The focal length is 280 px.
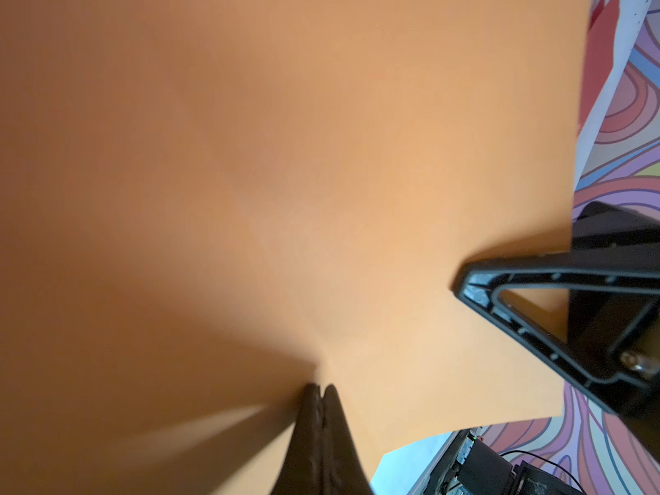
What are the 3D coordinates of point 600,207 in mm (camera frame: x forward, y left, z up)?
(137, -127, 18)

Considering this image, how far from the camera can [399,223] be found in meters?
0.088

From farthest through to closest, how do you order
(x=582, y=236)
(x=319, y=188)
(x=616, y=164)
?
(x=616, y=164)
(x=582, y=236)
(x=319, y=188)

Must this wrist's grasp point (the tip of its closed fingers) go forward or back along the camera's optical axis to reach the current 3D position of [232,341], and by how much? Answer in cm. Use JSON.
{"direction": "back", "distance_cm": 1.9}

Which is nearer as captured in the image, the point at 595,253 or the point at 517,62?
the point at 517,62

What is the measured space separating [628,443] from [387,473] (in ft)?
2.072

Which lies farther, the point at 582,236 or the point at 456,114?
the point at 582,236

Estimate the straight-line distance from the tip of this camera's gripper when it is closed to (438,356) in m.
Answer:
0.065

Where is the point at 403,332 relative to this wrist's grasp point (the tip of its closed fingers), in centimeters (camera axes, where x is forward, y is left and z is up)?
(2.0, -3.4, 1.6)

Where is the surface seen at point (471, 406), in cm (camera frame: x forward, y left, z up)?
(15.7, -7.7, -8.2)

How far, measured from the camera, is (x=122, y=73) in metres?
0.044

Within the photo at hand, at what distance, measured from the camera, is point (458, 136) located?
84 mm

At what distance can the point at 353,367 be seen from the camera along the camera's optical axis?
109mm

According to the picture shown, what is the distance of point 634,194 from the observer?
0.519 meters

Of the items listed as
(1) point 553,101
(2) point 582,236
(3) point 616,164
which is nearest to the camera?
(1) point 553,101

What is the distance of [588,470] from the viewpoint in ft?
1.895

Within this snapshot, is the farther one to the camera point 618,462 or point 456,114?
point 618,462

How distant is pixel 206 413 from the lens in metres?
0.078

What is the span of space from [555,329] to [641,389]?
0.031 meters

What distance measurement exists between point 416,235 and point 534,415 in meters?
0.151

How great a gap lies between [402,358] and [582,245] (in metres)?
0.087

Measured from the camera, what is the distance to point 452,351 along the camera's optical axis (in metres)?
0.133

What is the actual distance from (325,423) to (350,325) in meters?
0.031

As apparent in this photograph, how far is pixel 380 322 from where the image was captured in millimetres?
107

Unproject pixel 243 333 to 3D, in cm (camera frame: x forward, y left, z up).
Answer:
(7.7, 2.5, -2.3)

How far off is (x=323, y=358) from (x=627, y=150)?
0.713 metres

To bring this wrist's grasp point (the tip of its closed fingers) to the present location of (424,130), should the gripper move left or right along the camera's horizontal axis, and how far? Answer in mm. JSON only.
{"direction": "right", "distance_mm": 30}
